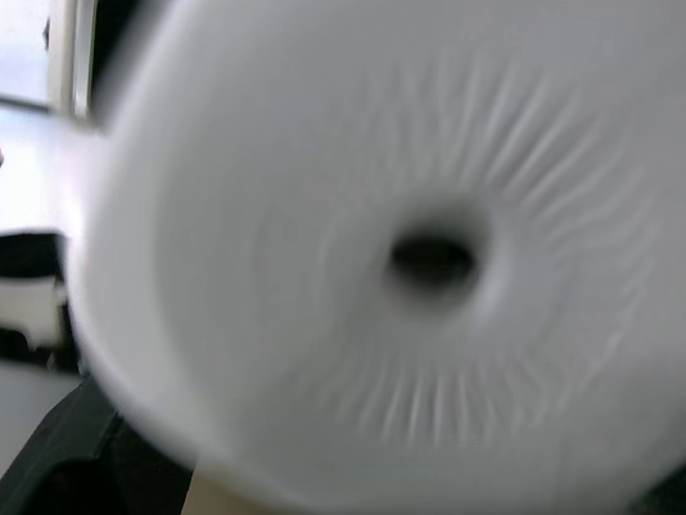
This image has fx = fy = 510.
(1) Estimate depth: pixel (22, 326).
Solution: Around 31.8 cm.
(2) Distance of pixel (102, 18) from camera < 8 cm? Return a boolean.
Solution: False
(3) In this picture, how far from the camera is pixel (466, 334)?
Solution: Around 5.6 cm.
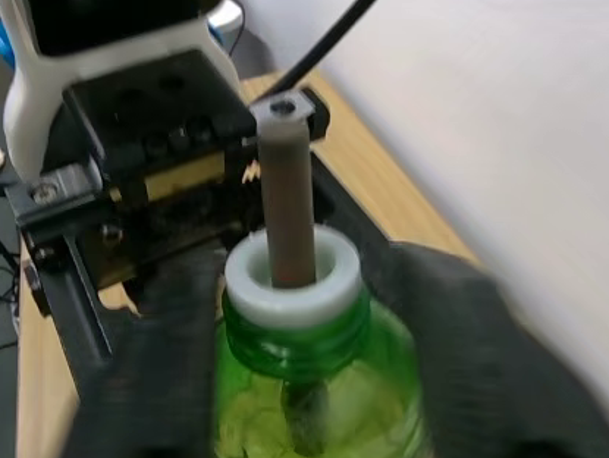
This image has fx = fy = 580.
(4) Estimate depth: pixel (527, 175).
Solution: Around 40.5 cm.
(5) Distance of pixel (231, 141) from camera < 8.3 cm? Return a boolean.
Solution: False
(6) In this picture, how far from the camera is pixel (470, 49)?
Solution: Around 41.6 cm.
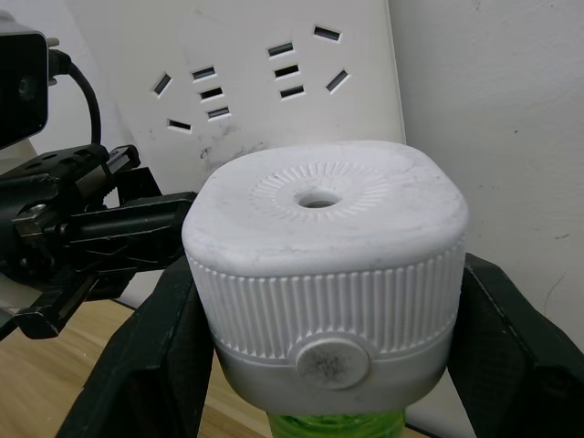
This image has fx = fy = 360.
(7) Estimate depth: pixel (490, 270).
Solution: Around 7.3 cm.
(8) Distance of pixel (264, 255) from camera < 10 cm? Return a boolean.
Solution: True
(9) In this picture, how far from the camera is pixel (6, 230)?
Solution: Around 11.8 cm.
